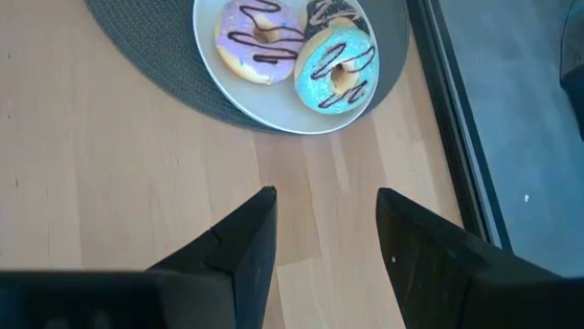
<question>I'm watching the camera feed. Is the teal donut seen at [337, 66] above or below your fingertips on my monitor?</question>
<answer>above</answer>
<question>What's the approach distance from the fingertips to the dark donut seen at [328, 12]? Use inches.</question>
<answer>11 inches</answer>
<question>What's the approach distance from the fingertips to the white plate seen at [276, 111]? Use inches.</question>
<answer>8 inches</answer>
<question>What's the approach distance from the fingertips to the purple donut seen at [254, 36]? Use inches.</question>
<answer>9 inches</answer>
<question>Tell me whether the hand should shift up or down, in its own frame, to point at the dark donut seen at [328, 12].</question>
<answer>up</answer>
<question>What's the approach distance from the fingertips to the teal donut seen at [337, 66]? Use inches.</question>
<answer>9 inches</answer>
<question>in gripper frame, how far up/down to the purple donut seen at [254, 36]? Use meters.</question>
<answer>0.05 meters up</answer>
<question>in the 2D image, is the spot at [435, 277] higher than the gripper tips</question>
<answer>no</answer>
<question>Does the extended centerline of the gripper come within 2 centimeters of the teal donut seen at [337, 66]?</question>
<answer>no</answer>
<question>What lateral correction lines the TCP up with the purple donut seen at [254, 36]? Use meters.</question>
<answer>0.05 meters to the left</answer>
